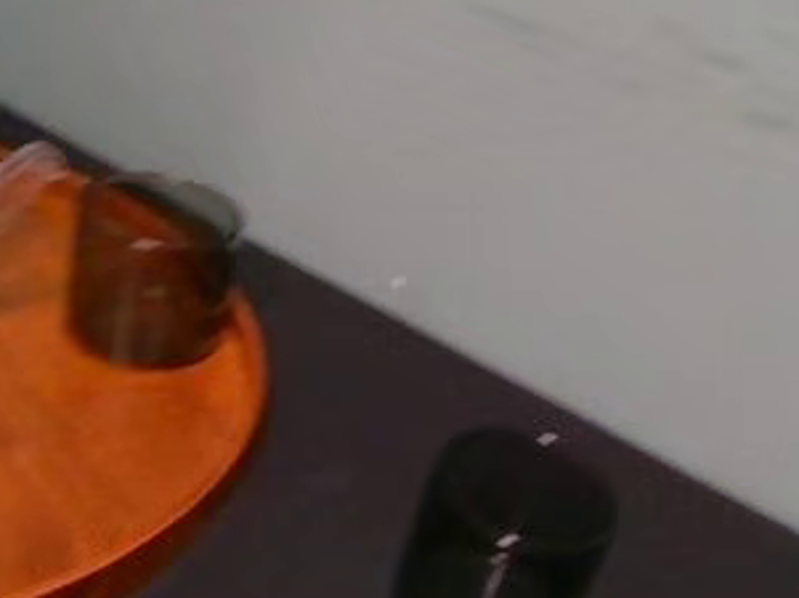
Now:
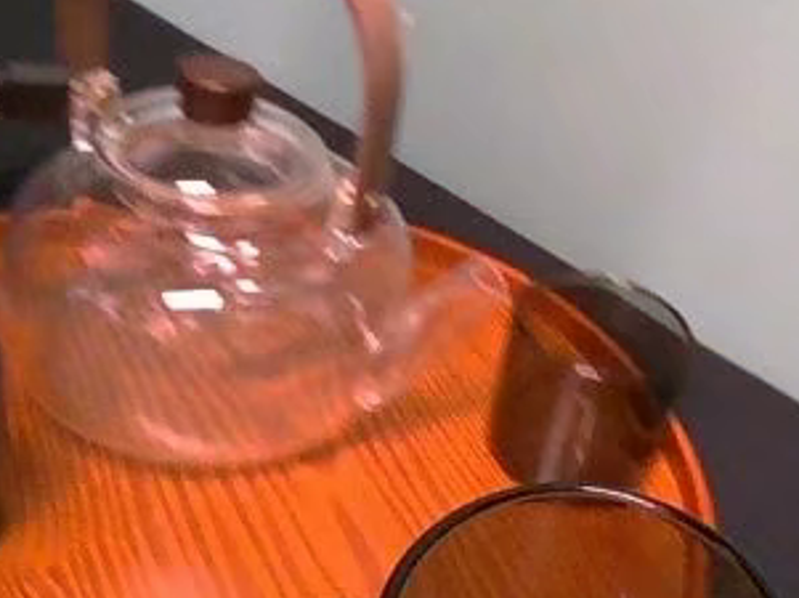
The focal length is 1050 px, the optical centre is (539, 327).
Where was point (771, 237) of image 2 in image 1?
[336, 157]
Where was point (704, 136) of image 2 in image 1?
[275, 69]
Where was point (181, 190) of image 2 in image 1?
out of view
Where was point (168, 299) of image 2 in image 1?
out of view
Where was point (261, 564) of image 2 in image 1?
out of view
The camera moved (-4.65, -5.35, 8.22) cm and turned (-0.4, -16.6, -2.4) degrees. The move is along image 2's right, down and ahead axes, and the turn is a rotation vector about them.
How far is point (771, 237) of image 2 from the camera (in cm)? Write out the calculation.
In image 1: (336, 157)
Lens distortion: small
With the camera's turn undone = (336, 157) rotated by (0.4, 16.6, 2.4) degrees = (650, 150)
Shift in x = 650 − 771 = -121 px
Pixels from centre = 650 − 539 = 111 px
Depth = (focal length × move right − pixels from centre × move ahead) ÷ shift = (1050 × (-4.65) − 111 × 8.22) ÷ (-121) = (-4882.5 − 912.42) ÷ (-121) = -5794.92 ÷ (-121) = 47.9 cm
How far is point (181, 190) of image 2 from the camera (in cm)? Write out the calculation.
In image 1: out of view, so can't triangulate
Depth by eye ≈ 32.7 cm
